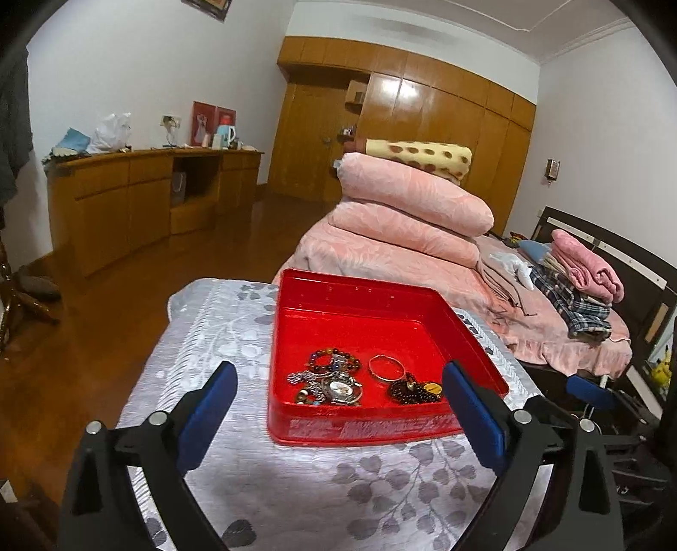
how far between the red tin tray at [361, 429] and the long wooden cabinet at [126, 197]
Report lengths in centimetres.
158.4 centimetres.

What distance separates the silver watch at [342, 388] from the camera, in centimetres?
24.8 centimetres.

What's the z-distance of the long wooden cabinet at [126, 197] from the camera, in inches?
41.7 inches.

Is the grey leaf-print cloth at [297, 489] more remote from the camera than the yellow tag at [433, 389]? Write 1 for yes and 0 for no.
0

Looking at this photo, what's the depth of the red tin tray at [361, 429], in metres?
0.193 metres.

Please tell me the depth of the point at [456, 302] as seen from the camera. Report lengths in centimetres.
81.5 centimetres.

